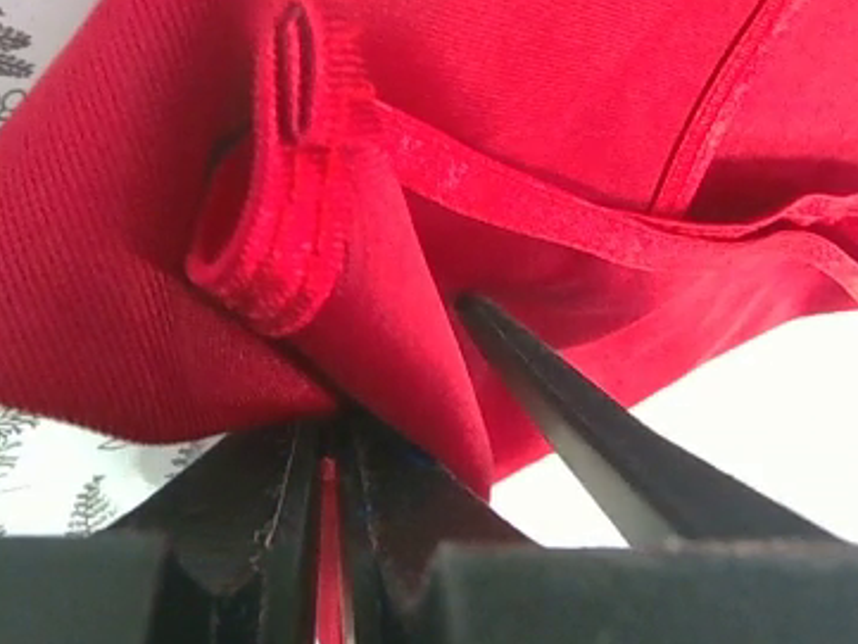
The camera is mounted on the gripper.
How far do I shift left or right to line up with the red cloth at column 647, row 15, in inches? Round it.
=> Best guess: 2 in right.
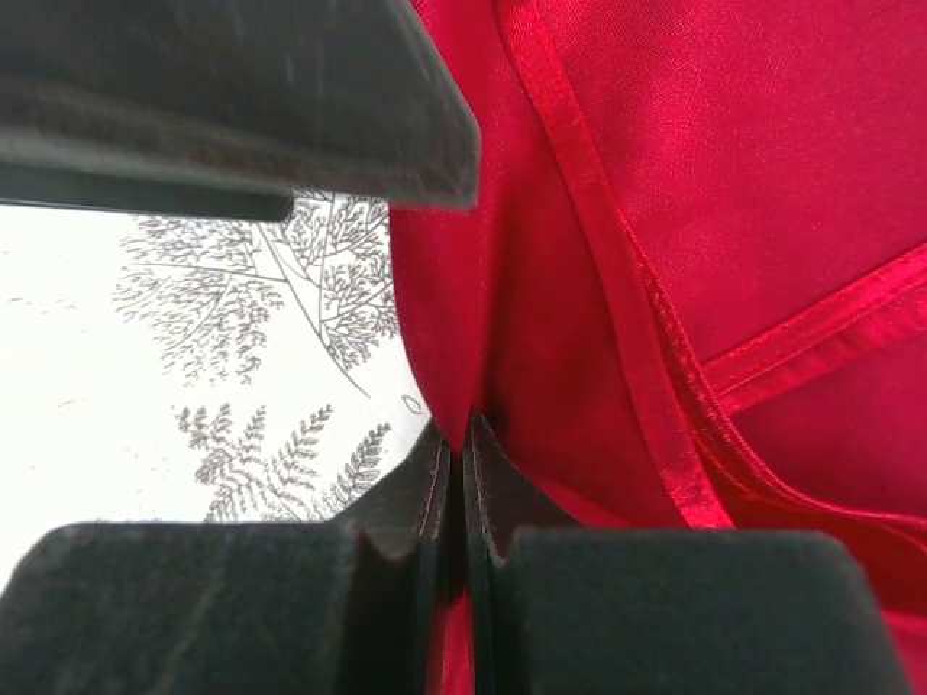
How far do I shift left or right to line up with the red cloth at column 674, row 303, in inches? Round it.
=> Best guess: 2 in right.
